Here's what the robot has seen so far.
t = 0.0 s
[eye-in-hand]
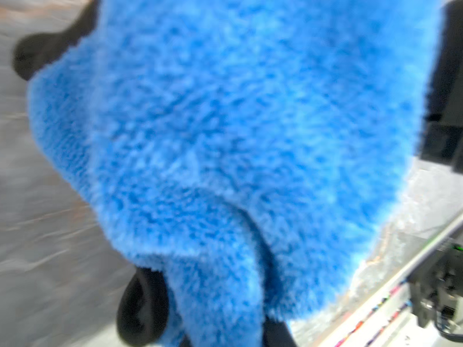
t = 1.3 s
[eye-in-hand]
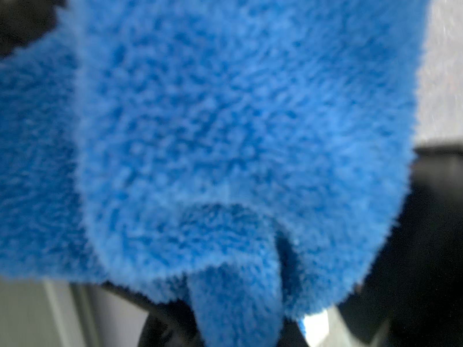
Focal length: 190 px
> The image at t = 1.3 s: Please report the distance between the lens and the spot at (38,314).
Seen from the camera, the spot at (38,314) lies at a depth of 77mm.
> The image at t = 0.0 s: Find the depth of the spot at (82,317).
The camera sees the spot at (82,317) at a depth of 98mm.
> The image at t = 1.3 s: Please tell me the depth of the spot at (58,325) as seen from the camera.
The depth of the spot at (58,325) is 79mm.
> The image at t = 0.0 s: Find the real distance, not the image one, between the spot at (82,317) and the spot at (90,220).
The segment joining the spot at (82,317) and the spot at (90,220) has a length of 46mm.
